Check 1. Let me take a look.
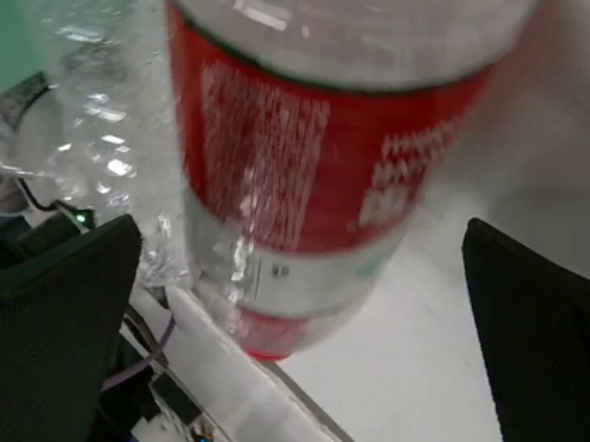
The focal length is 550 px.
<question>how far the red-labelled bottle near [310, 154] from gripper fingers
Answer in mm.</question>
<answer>approximately 55 mm</answer>
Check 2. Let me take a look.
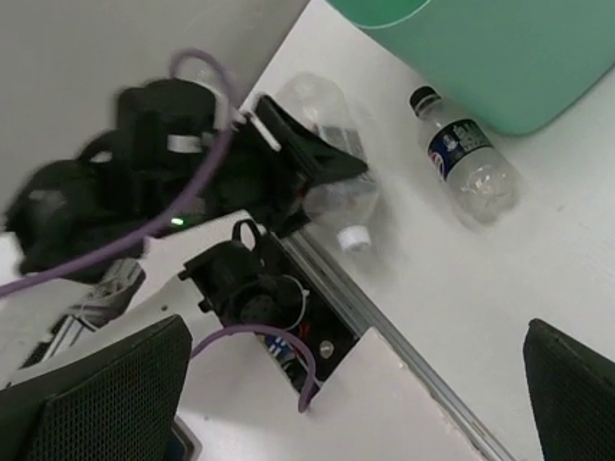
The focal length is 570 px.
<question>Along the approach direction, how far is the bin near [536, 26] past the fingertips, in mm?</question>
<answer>approximately 304 mm</answer>
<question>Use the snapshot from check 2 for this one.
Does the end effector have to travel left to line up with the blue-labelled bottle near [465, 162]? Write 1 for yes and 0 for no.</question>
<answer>0</answer>
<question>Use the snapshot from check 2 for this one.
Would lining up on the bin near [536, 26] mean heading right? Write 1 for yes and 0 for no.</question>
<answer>1</answer>
